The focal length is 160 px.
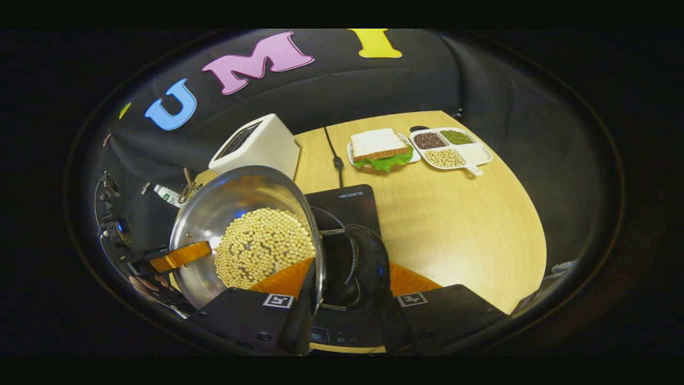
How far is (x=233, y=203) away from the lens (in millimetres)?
214

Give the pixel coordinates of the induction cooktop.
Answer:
(348,214)

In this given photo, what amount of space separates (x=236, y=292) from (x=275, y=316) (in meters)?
0.03

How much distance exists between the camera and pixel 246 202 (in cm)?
21.6

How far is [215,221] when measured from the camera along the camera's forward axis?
206 millimetres

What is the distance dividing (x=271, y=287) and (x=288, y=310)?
1.37 inches

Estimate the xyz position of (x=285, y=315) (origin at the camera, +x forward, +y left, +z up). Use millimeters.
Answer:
(53, 27, -59)

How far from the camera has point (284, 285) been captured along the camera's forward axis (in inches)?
3.65

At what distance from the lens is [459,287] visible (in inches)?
2.43

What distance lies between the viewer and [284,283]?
3.73 inches

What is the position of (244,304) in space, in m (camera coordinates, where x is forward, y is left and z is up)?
(0.054, 0.051, -0.059)

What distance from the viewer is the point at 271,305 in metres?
0.06

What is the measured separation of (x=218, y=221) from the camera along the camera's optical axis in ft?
0.69
